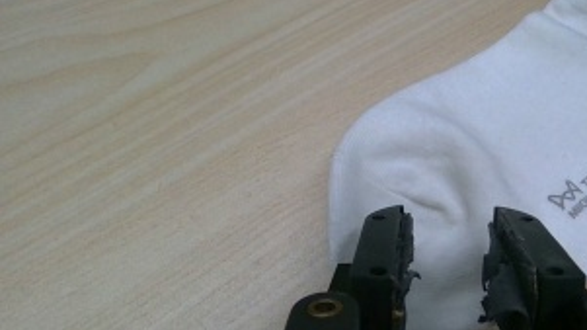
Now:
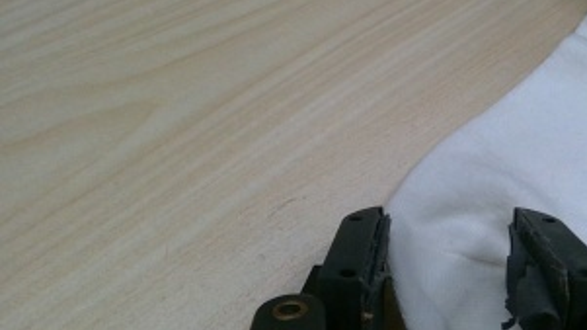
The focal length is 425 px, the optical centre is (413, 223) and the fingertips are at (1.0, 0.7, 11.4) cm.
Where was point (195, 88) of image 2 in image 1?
[194, 43]
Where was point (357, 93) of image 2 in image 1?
[346, 55]
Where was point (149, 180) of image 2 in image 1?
[146, 122]
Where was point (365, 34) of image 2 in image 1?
[358, 3]
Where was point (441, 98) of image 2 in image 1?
[425, 64]
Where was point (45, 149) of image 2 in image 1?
[48, 90]
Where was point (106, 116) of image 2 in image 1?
[107, 63]
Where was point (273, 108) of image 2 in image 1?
[267, 64]
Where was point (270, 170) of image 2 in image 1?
[260, 119]
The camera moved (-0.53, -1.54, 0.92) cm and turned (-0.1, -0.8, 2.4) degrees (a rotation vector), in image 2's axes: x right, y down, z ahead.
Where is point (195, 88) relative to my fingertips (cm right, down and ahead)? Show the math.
In image 1: (194, 43)
Lens distortion: small
Without the rotation = (194, 43) rotated by (0.1, 0.8, -2.4) degrees = (194, 53)
Shift in y = 53 - 88 = -35 px
Pixels from centre = 53 - 223 = -170 px
Depth = (focal length × move down - pixels from centre × move ahead) / shift = (425 × (-1.54) - (-170) × 0.92) / (-35) = (-654.5 - (-156.4)) / (-35) = -498.1 / (-35) = 14.2 cm
Right of the camera = (x - centre x) × depth / focal length = (195 - 413) × 14.2 / 425 = -7.3 cm
Down from the camera = (y - centre y) × depth / focal length = (88 - 223) × 14.2 / 425 = -4.5 cm
Offset = (right, down, depth) - fingertips = (-7.3, -4.5, 14.2) - (1.0, 0.7, 11.4) = (-8.3, -5.2, 2.8) cm
Would the fingertips close on that exact spot? no
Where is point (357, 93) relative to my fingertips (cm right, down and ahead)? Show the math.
In image 1: (346, 55)
Lens distortion: small
Without the rotation = (346, 55) rotated by (0.1, 0.8, -2.4) degrees = (345, 57)
Shift in y = 57 - 93 = -36 px
Pixels from centre = 57 - 223 = -166 px
Depth = (focal length × move down - pixels from centre × move ahead) / shift = (425 × (-1.54) - (-166) × 0.92) / (-36) = (-654.5 - (-152.72)) / (-36) = -501.78 / (-36) = 13.9 cm
Right of the camera = (x - centre x) × depth / focal length = (357 - 413) × 13.9 / 425 = -1.8 cm
Down from the camera = (y - centre y) × depth / focal length = (93 - 223) × 13.9 / 425 = -4.3 cm
Offset = (right, down, depth) - fingertips = (-1.8, -4.3, 13.9) - (1.0, 0.7, 11.4) = (-2.8, -5.0, 2.5) cm
Would the fingertips close on that exact spot? no
